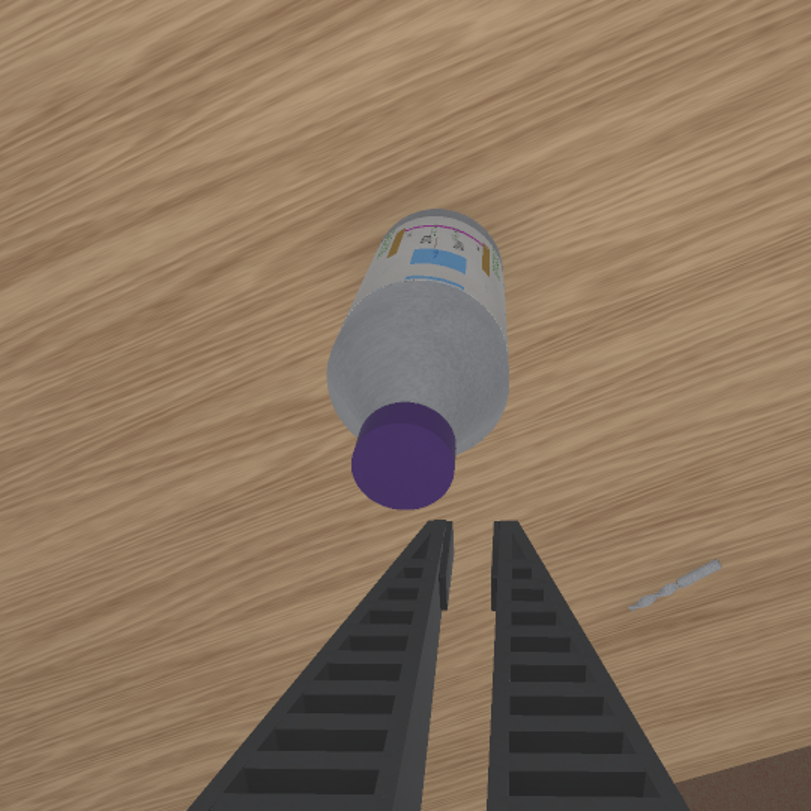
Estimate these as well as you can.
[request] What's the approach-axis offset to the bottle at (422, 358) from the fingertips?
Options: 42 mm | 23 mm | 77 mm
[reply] 77 mm
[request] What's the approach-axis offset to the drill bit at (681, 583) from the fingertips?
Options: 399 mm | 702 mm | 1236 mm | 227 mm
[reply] 227 mm
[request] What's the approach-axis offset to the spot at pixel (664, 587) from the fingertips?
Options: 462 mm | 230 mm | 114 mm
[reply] 230 mm
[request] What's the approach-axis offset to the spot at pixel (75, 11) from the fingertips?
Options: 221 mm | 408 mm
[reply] 221 mm
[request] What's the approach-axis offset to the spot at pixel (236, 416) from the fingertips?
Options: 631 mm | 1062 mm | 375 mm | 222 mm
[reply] 222 mm
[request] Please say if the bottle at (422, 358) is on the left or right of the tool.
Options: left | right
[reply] left
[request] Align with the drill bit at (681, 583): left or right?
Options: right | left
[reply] right
